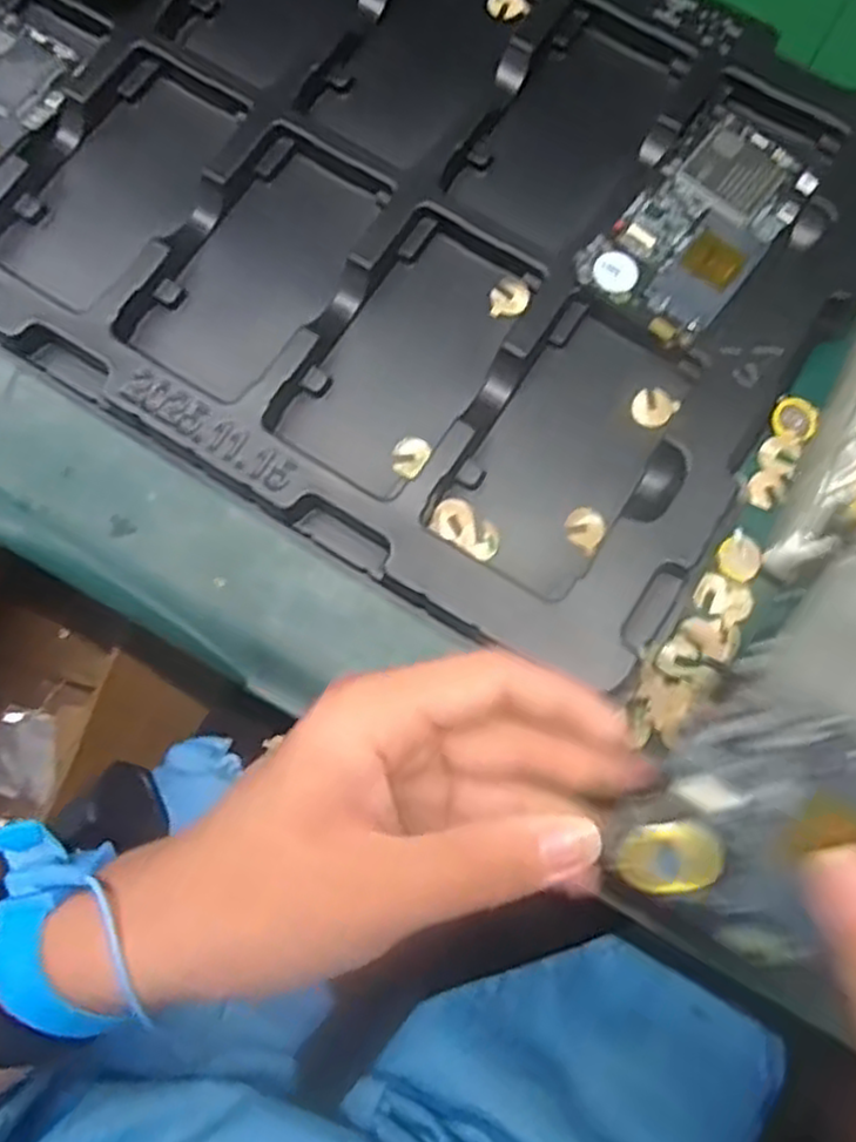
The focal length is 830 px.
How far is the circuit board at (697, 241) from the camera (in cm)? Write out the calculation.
Edge pixels: (771, 130), (620, 307)
Physical size ≈ 10.8 cm
Size in the image = √((771 - 620)² + (307 - 130)²) = 233 px
Depth = focal length × physical size / size in the image = 830 × 10.8 / 233 = 38.5 cm
